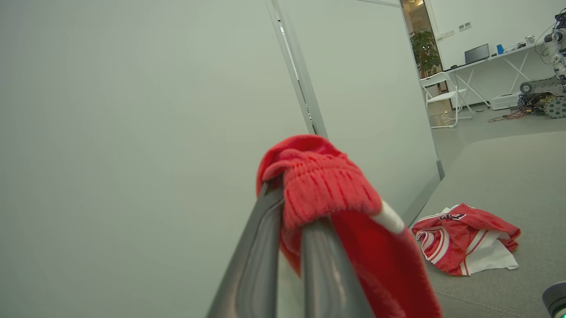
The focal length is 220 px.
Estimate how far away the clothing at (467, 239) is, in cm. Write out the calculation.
Real span ≈ 15.0 cm
Edges: (462, 203), (472, 273)
Span in pixels = √((472 − 462)² + (273 − 203)²) = 71 px
Distance = focal length × real span ÷ span in pixels = 220 × 15.0 ÷ 71 = 46.5 cm
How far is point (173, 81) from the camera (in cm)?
50.3
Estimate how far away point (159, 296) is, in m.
0.446
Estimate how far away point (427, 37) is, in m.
3.624
